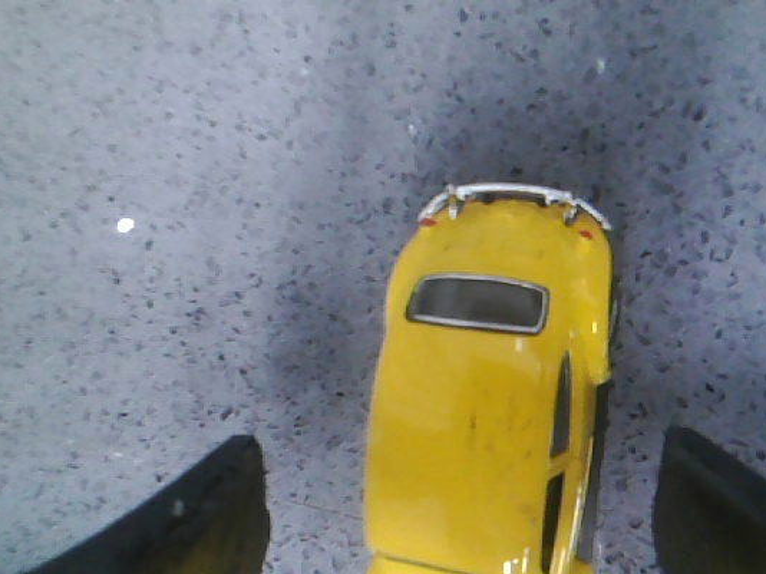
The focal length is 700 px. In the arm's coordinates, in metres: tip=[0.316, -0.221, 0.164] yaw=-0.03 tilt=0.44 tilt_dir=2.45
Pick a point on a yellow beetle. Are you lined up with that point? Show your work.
Yellow beetle: at (492, 369)
Where the gripper would land: (464, 504)
Offset right in the image ≈ 0.003 m
Offset up in the image ≈ 0.023 m
Image right, in the arm's axes = (cos(yaw), sin(yaw)) = (cos(-0.03), sin(-0.03)) = (1.000, -0.030)
Image up, in the arm's axes = (-sin(yaw), cos(yaw)) = (0.030, 1.000)
Move = offset right × image right + offset up × image up = 0.003 × (1.000, -0.030) + 0.023 × (0.030, 1.000) = (0.004, 0.023) m
New position = tip + move = (0.316, -0.221) + (0.004, 0.023) = (0.320, -0.198) m
Distance to move = √(0.004² + 0.023²) = 0.023 m
Lined up (within 0.02 m)? 0.023 ≥ 0.02, so no
